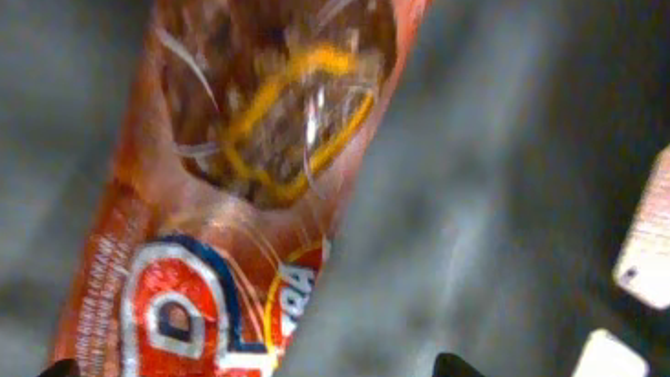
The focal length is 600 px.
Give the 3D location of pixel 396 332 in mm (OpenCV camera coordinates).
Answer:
(15, 36, 154)

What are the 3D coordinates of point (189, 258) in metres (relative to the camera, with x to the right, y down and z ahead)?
(-0.023, 0.011, 0.094)

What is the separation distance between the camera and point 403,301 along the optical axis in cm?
15.2

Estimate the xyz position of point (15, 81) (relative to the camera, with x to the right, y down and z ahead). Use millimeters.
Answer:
(-62, -21, 109)

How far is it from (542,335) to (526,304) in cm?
1.1

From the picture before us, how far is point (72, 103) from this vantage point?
0.373ft

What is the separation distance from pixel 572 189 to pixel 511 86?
0.101 feet

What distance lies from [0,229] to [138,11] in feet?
0.176

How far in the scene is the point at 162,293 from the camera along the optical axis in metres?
0.095

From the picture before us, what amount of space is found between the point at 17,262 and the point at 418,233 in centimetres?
9.1

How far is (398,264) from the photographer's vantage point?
0.486 feet

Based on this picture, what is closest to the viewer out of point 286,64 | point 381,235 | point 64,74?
point 286,64

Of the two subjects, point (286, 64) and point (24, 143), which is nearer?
point (286, 64)

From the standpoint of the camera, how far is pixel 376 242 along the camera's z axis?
0.144 meters

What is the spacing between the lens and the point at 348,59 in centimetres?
9.0

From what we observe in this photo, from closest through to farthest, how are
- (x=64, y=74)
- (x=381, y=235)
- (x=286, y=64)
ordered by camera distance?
(x=286, y=64) < (x=64, y=74) < (x=381, y=235)

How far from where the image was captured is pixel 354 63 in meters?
0.090

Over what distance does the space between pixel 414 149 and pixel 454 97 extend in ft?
0.047

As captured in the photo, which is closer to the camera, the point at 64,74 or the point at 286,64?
the point at 286,64

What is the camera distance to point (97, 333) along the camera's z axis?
0.323 ft

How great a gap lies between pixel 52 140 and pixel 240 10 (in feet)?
0.184

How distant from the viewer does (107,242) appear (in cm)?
9.7
